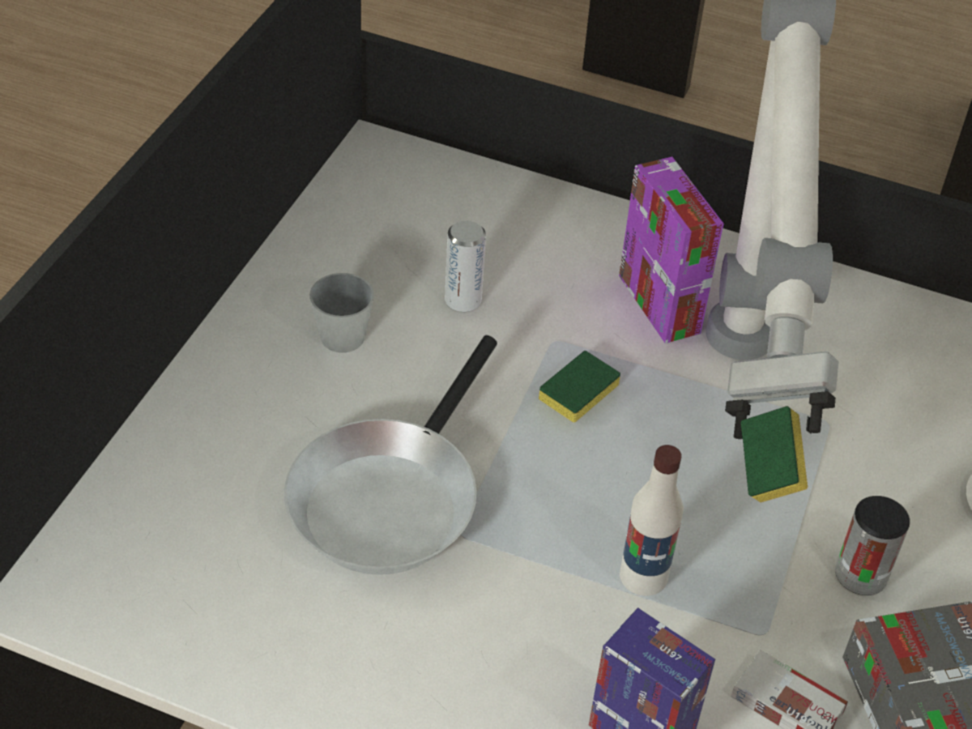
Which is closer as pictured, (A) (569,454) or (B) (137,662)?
(B) (137,662)

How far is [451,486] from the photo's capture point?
2.056 m

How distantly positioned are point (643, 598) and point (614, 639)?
247 mm

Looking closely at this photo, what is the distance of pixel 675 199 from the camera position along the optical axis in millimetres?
2163

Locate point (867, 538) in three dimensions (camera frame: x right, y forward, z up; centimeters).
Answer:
(45.3, 190.7, -20.7)

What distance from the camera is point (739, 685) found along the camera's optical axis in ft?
6.085

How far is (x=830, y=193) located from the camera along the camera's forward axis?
2370mm

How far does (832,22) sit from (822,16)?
1.4 cm

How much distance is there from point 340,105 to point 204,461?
68.5cm

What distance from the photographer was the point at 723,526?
204.6 centimetres

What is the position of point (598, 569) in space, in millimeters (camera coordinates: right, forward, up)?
(140, 1989, -254)

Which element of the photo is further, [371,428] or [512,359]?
[512,359]

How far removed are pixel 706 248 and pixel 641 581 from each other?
0.482 m

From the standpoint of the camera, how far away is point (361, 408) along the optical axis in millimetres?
2156

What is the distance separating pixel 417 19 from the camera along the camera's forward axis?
4.152 m

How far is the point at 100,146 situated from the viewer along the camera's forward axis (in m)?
3.733

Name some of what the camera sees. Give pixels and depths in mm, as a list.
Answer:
- pan (385, 487): 2059 mm
- box (670, 249): 2174 mm

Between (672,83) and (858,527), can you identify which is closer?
(858,527)
